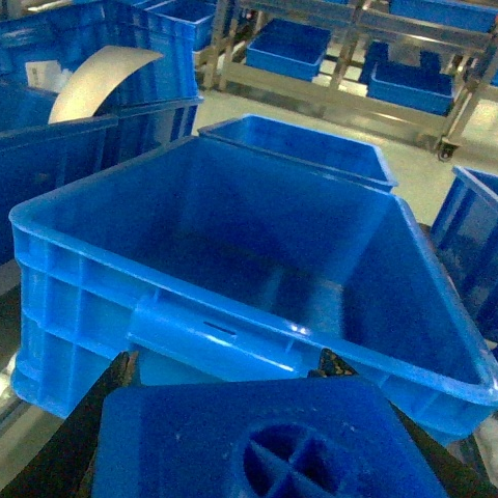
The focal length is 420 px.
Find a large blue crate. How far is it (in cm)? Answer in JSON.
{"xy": [66, 35], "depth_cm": 67.2}
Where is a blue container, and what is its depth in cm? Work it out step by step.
Location: (274, 438)
Endpoints: (99, 437), (409, 437)
Span in the image = 409 − 99 = 310 px
True span ≈ 4.6 cm
Depth = focal length × true span / span in the image = 420 × 4.6 / 310 = 6.2 cm
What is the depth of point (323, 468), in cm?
6.9
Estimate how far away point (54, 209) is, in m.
0.312
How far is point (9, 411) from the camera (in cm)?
36.1
